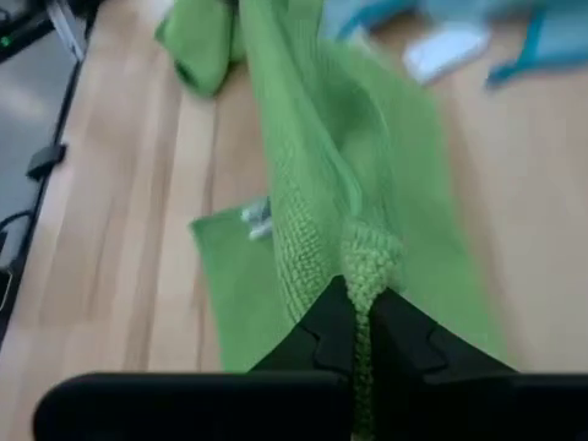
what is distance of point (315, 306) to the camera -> about 8.3 centimetres
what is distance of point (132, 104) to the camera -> about 42.7 centimetres
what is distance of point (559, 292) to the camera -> about 18.0 centimetres
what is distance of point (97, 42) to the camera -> about 53.2 centimetres
